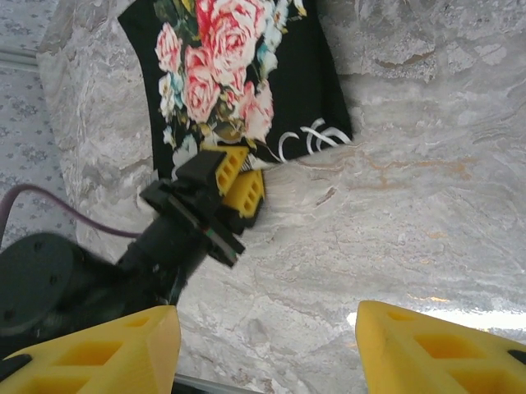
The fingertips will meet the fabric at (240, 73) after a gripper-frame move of one inch left, two inches up and nine inches forward.
